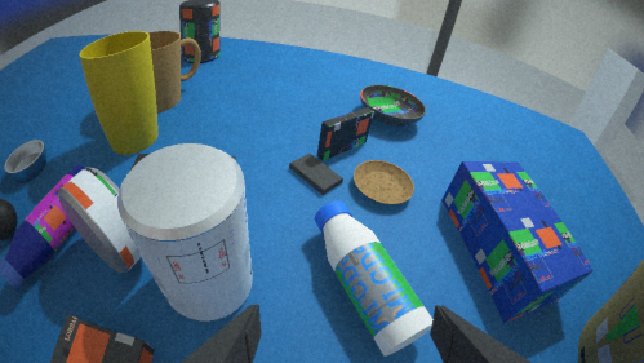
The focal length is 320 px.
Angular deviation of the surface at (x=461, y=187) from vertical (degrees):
0 degrees
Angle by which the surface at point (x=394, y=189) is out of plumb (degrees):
90 degrees
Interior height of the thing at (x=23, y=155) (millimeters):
17 mm
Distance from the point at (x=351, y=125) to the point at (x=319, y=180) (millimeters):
77 mm
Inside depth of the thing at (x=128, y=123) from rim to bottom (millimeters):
125 mm
